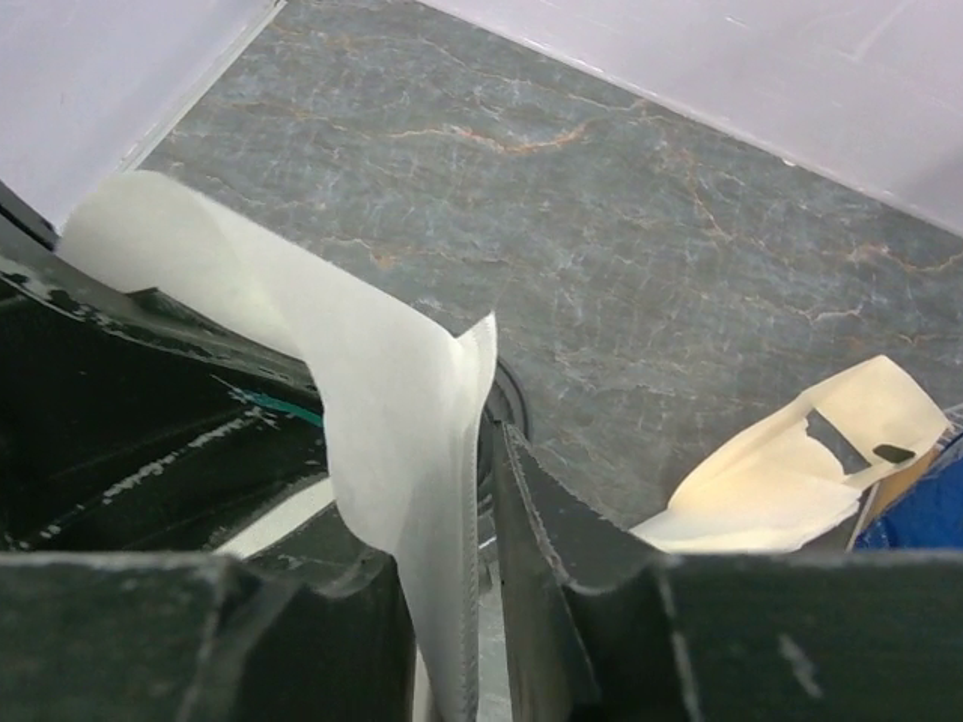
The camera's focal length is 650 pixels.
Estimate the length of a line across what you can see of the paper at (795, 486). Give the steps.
Physical size ~ 7.1 cm
Edges: (755, 424), (825, 530)
Size in pixels = sqrt((825 - 755)**2 + (530 - 424)**2) = 127 px
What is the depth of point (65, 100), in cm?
57.8
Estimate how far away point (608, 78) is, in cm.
61.1
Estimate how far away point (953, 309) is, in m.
0.52
